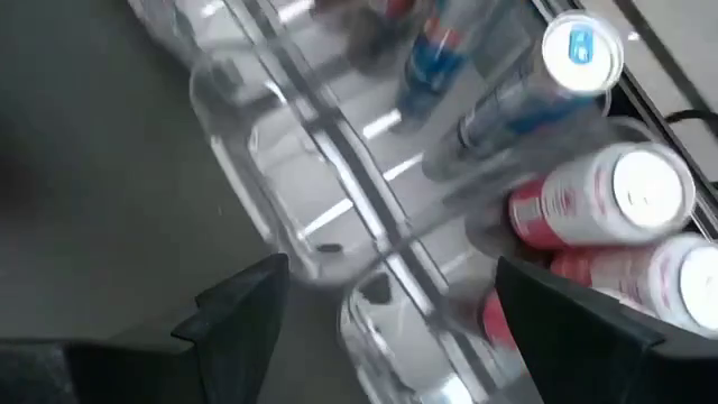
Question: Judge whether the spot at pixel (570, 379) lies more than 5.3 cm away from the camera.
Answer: Yes

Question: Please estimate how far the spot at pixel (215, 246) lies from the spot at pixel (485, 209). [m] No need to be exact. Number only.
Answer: 0.25

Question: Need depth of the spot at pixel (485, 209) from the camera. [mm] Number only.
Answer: 342

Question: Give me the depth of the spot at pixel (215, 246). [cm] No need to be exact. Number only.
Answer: 32

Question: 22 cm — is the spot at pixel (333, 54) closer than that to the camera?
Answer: No

